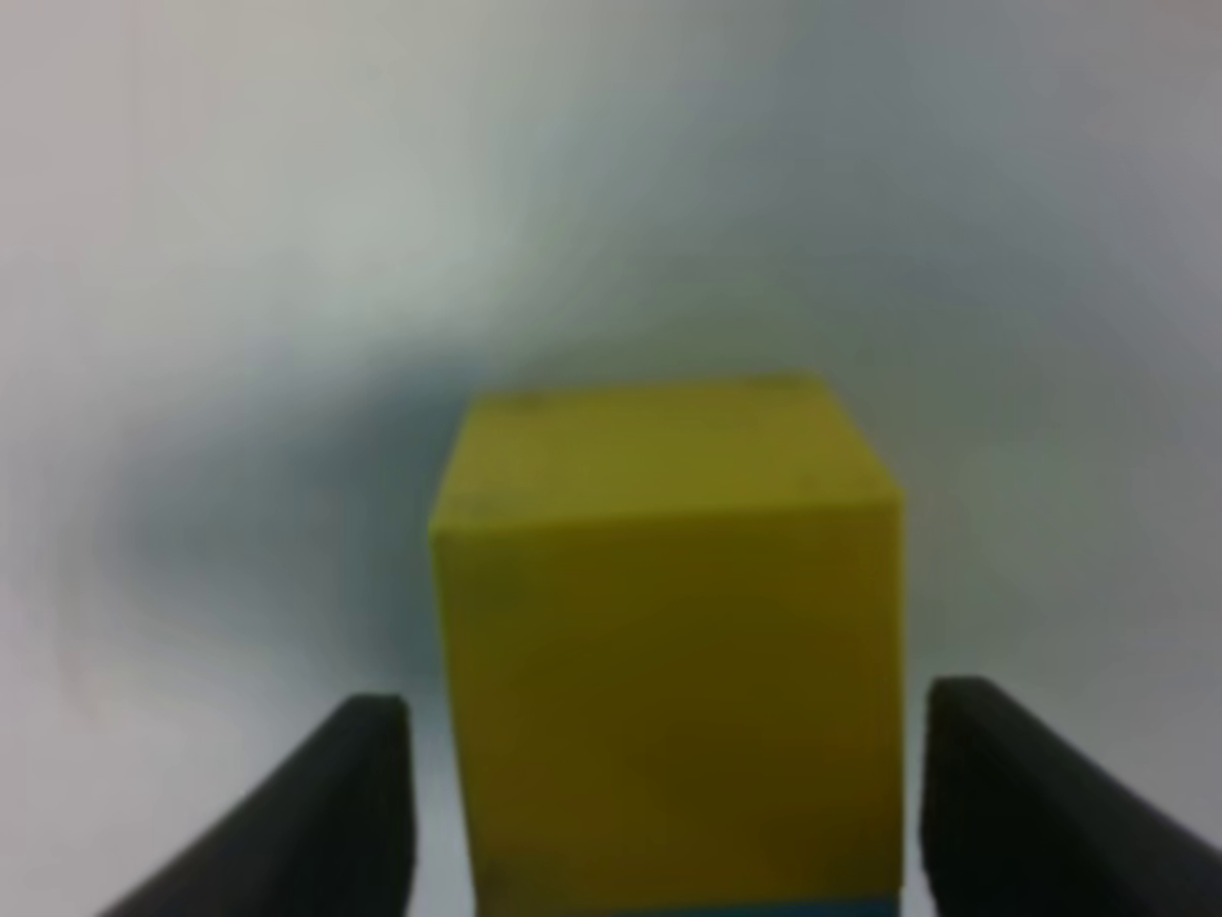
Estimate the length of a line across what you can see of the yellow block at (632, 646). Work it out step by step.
Actual size ≈ 4.0 cm
Edges: (443, 646), (904, 646)
Size in the image = 904 - 443 = 461 px
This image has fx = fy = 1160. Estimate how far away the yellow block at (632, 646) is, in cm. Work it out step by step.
Distance from the camera = focal length · actual size / size in the image = 1160 · 4.0 / 461 = 10.1 cm
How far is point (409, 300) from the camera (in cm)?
13.1
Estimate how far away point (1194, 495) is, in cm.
13.9
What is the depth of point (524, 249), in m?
0.129
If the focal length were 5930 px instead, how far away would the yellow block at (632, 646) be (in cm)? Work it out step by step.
Distance from the camera = focal length · actual size / size in the image = 5930 · 4.0 / 461 = 51.5 cm
